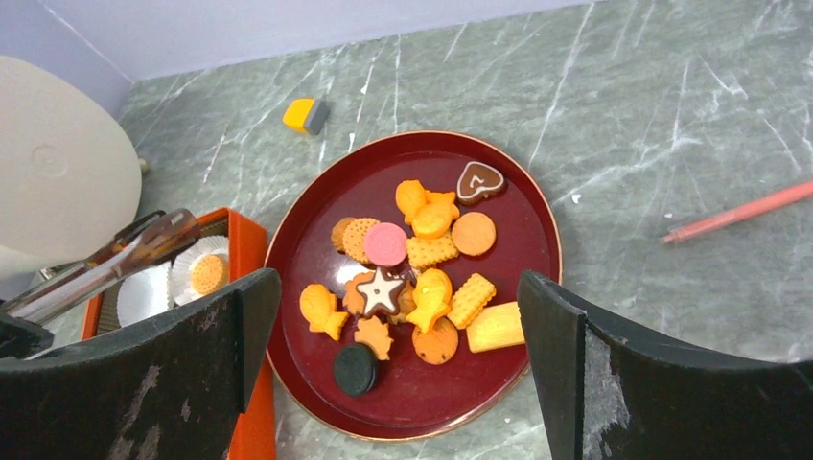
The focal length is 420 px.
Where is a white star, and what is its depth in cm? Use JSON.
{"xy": [382, 290], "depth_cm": 38.0}
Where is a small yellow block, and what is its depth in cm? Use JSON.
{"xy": [305, 115], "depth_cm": 52.7}
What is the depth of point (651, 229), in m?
0.35
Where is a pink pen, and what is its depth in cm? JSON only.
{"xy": [738, 211], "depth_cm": 32.8}
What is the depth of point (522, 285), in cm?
14.6
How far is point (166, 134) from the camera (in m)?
0.66
